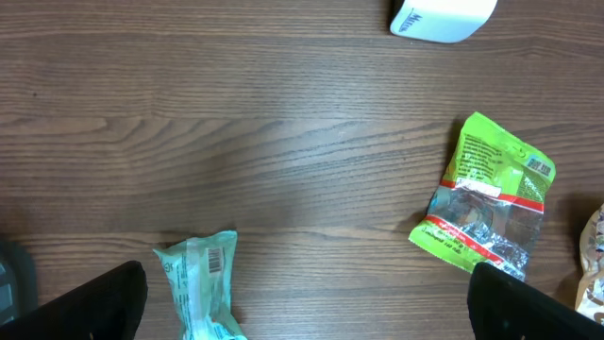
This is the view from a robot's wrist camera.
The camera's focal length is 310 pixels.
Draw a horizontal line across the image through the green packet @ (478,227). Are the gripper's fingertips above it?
no
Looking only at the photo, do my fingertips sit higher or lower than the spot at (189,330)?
higher
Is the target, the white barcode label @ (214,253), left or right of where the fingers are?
left
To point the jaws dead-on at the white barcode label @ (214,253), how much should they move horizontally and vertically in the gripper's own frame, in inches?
3.6 inches to the left; 5.7 inches down
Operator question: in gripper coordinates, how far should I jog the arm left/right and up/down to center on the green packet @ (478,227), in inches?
7.4 inches to the right; 4.9 inches down
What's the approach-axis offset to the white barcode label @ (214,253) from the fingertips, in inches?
6.9 inches
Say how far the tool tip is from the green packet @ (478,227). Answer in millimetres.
299 millimetres
